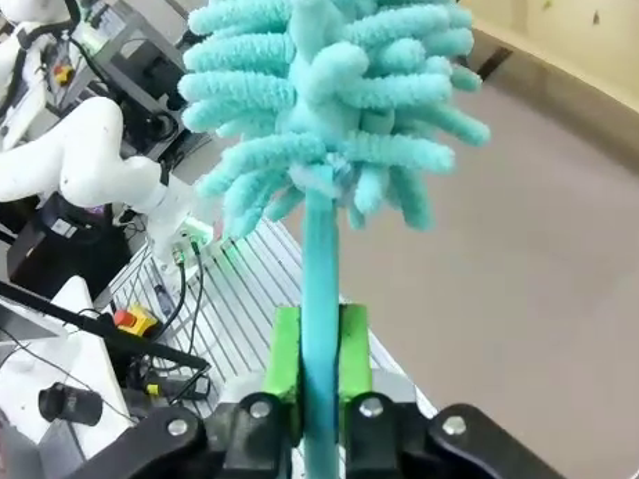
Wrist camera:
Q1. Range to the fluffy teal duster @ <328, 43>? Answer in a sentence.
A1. It's roughly 10.4 centimeters from the lens.

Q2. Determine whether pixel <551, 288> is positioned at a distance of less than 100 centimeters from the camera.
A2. Yes.

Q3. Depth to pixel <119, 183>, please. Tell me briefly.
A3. 94.0 centimeters, roughly.

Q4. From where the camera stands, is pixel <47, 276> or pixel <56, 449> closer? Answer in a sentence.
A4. Pretty sure it's pixel <56, 449>.

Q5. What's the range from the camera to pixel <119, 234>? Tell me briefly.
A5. 255.9 centimeters, roughly.

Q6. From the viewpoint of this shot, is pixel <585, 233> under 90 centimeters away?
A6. Yes.

